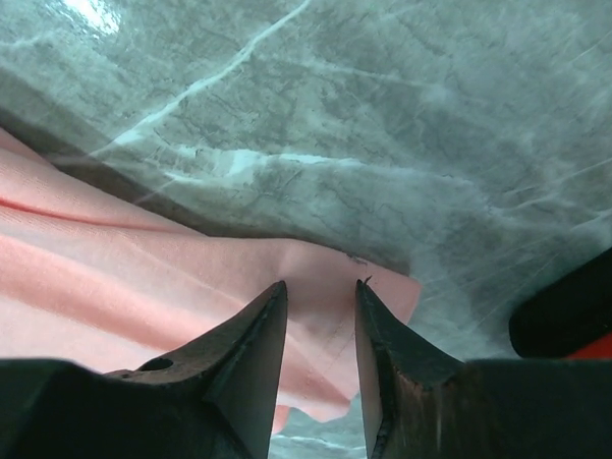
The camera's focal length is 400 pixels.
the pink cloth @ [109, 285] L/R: left
